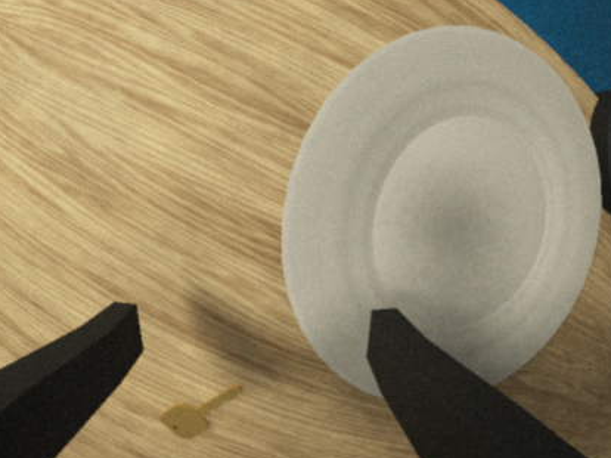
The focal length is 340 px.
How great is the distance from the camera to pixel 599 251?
0.18 m

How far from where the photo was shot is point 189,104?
0.13 m

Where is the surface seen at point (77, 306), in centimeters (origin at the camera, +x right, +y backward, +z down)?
(-11.9, -14.8, 4.6)

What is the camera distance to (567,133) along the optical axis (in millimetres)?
142

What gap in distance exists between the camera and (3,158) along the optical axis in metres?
0.13

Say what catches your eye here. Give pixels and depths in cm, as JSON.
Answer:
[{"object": "key", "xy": [195, 417], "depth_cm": 16.3}, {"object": "plate", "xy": [442, 203], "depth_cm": 15.1}]

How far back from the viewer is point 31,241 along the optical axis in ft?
0.45

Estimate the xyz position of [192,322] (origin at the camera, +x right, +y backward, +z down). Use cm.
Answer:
(-5.4, -15.4, 4.7)

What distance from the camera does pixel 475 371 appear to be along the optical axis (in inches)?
6.39

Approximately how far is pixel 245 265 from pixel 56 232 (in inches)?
3.94

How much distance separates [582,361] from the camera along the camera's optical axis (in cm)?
19.6

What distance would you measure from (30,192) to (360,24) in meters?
0.19

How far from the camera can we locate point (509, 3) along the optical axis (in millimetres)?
747
